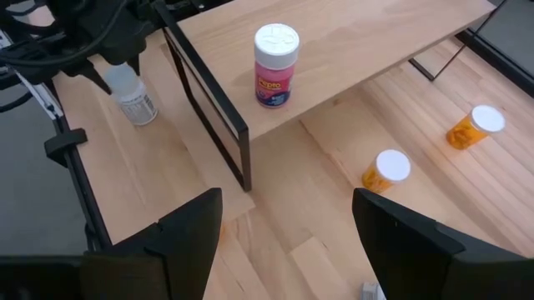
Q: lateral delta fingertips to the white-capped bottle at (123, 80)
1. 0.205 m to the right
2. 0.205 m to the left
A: 2
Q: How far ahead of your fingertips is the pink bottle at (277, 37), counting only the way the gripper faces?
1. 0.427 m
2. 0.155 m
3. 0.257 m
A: 2
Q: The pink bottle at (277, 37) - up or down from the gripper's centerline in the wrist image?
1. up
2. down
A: 1
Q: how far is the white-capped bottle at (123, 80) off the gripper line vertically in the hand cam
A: 0.018 m up
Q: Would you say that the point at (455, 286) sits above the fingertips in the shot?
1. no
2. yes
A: 1
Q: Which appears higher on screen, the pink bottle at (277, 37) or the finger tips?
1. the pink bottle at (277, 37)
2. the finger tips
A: 1
